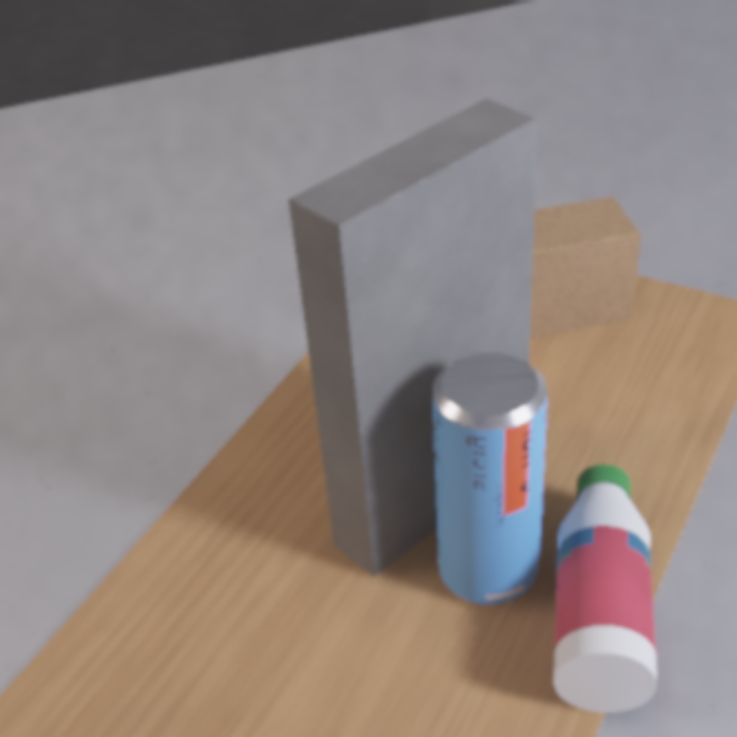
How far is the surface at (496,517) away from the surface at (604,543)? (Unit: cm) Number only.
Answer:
5.9
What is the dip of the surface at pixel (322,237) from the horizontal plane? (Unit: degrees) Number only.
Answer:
90
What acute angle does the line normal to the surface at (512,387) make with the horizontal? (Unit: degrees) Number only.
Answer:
90
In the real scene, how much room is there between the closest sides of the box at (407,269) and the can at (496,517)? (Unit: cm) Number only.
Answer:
1.5
